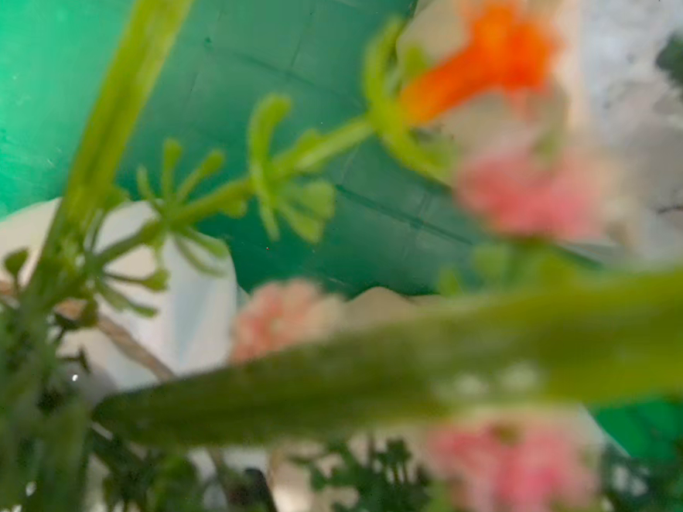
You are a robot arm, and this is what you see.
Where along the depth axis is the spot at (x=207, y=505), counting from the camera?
92 millimetres
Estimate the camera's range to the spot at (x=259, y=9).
157 millimetres
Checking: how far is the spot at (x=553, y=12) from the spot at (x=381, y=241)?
95 millimetres
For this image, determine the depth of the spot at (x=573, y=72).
97 millimetres
